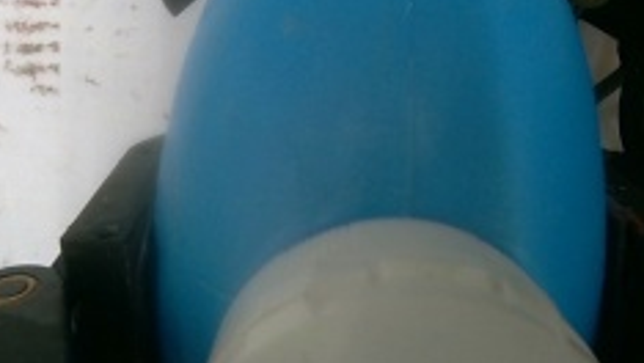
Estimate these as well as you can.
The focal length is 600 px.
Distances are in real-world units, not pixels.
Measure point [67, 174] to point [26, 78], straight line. 5.8 cm
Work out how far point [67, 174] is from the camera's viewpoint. 33.2 cm
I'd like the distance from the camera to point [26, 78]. 31.6 cm
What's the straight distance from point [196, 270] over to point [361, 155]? 2.4 cm
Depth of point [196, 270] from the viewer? 7.3 cm
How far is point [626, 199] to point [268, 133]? 5.1 cm
